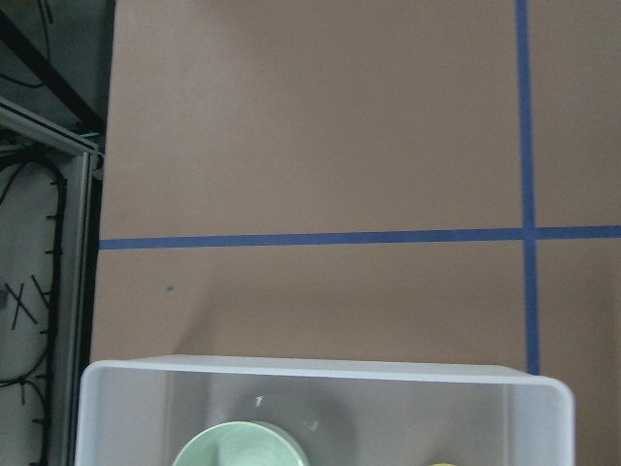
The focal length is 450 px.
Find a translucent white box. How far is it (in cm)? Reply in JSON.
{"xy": [354, 413], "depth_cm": 38.1}
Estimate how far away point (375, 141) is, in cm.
40.5
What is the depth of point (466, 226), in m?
0.38
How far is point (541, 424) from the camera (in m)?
0.30
